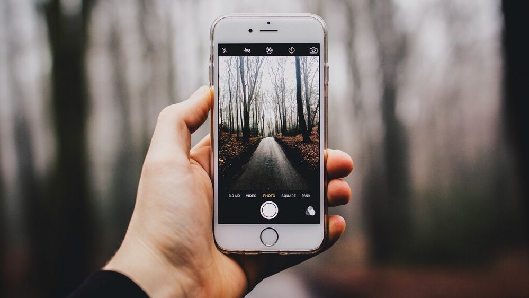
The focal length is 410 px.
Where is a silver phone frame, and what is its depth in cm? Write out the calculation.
Position in the image: (324, 133)
Endpoints: (269, 13), (274, 252)
Size in the image = √((274 - 269)² + (252 - 13)²) = 239 px
Real size ≈ 14.0 cm
Depth = focal length × real size / size in the image = 410 × 14.0 / 239 = 24.0 cm
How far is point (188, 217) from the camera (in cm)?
21.5
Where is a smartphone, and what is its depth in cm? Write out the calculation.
Position in the image: (269, 132)
Endpoints: (267, 14), (269, 251)
Size in the image = √((269 - 267)² + (251 - 14)²) = 237 px
Real size ≈ 13.8 cm
Depth = focal length × real size / size in the image = 410 × 13.8 / 237 = 23.9 cm
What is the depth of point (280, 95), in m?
0.243
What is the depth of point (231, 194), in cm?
23.9
